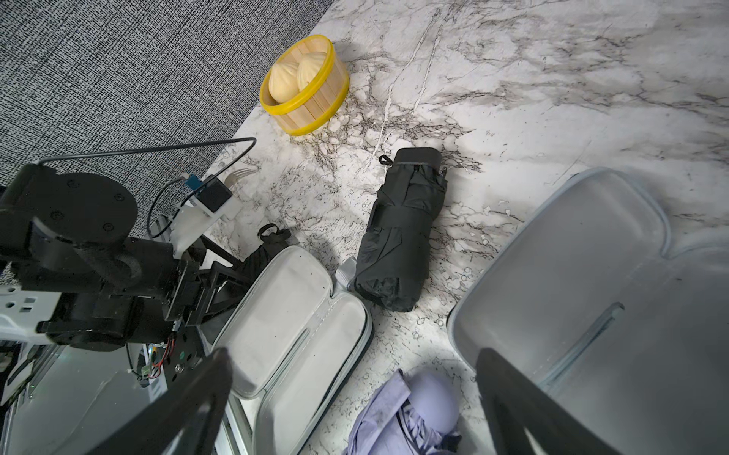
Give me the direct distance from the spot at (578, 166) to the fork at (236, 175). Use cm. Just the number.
55.9

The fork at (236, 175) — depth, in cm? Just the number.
54.6

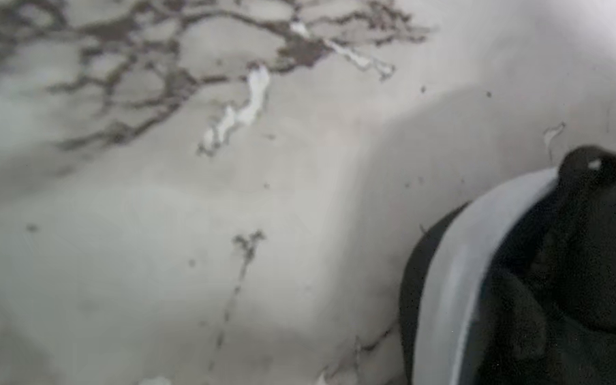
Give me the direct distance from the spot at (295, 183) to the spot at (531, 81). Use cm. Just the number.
6.2

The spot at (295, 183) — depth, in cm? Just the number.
8.4

